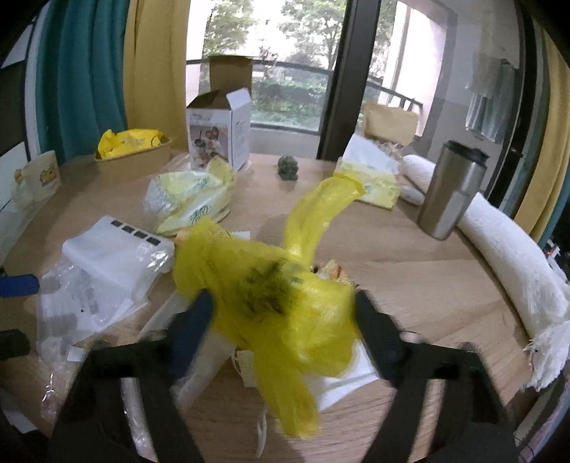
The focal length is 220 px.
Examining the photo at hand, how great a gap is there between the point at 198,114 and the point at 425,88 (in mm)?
2302

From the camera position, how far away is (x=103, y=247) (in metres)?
0.157

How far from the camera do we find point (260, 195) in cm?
33.9

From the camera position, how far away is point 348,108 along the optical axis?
1.536ft

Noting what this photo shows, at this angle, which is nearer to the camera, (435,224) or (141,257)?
(141,257)

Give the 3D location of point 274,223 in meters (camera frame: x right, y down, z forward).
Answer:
(-0.012, -0.016, 0.287)

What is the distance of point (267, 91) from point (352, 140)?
1.703 metres

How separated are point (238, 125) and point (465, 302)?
1.440ft

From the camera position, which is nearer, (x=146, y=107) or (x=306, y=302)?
(x=306, y=302)

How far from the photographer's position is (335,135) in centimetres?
52.0

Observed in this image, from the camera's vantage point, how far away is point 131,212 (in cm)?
25.9

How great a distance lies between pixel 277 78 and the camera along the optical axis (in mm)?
1561

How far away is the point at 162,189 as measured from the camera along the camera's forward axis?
207 mm

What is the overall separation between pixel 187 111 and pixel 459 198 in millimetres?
465

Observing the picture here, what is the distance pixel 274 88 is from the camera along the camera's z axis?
163.1 centimetres

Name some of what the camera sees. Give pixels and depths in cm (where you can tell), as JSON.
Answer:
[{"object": "pale yellow tissue pack", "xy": [192, 199], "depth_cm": 22.4}, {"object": "rolled white towel", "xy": [512, 256]}, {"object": "tissue box", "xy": [370, 174], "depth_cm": 34.5}, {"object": "brushed steel tumbler", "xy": [452, 188], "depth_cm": 25.9}, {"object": "crumpled yellow plastic bag", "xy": [285, 313], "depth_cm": 9.9}]

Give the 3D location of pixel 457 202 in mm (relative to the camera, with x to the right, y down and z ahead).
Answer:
(274, -52, 263)
